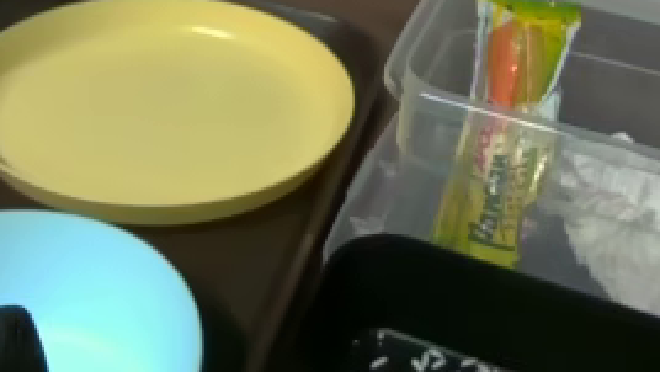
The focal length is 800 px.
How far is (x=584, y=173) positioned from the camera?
1.009 ft

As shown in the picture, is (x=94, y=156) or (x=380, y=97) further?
(x=380, y=97)

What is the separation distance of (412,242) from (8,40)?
251 mm

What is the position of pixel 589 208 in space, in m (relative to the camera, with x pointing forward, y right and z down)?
(0.317, 0.105, 0.009)

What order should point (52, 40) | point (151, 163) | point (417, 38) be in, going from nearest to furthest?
1. point (417, 38)
2. point (151, 163)
3. point (52, 40)

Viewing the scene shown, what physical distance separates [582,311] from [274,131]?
18.4 cm

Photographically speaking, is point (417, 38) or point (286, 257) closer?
point (417, 38)

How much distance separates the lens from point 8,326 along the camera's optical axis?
97 mm

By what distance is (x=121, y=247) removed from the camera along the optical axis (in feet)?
0.891

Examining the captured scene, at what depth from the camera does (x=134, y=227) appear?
34.9cm

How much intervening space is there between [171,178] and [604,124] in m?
0.223

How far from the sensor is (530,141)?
0.304 m

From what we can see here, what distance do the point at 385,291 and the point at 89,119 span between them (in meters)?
0.182

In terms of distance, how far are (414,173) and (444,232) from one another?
2.7 centimetres

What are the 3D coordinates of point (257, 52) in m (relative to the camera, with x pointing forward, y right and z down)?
(0.456, -0.040, -0.076)

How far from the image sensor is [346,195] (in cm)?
37.4

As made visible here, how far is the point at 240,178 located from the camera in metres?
0.374

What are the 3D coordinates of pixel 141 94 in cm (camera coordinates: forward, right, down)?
(42.1, -9.5, -4.8)

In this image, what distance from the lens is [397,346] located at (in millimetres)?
308

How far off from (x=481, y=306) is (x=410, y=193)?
0.204ft

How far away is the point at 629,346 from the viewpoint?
11.05 inches

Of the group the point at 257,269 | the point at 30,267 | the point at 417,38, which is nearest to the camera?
the point at 30,267

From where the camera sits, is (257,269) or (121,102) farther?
(121,102)
